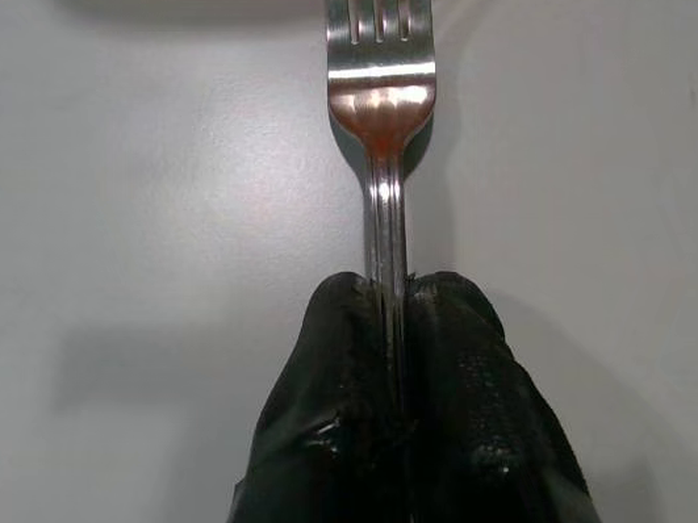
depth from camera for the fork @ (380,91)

The fork @ (380,91) sits 11.0 centimetres from the camera.

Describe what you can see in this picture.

My two black gripper fingers are around the handle of a shiny metal fork, above a plain pale grey surface.

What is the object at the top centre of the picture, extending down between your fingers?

A metal fork

